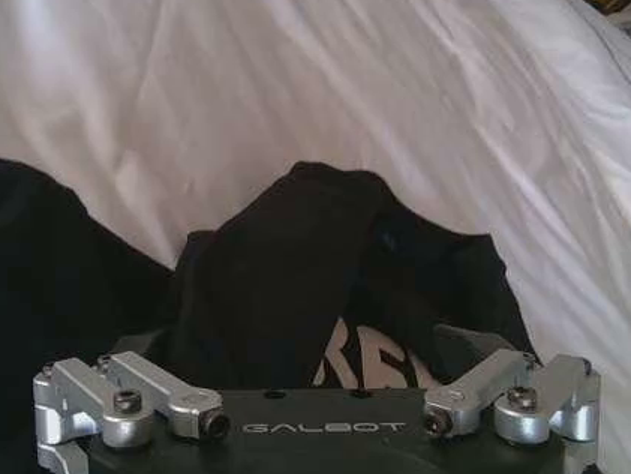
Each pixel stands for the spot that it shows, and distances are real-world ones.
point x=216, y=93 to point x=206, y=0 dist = 9.8 centimeters
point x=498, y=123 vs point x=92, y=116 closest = point x=92, y=116
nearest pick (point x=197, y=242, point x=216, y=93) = point x=197, y=242
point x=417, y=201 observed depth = 47.1 centimeters
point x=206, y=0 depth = 42.3 centimeters
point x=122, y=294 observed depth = 23.5 centimeters
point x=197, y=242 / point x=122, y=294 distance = 4.3 centimeters
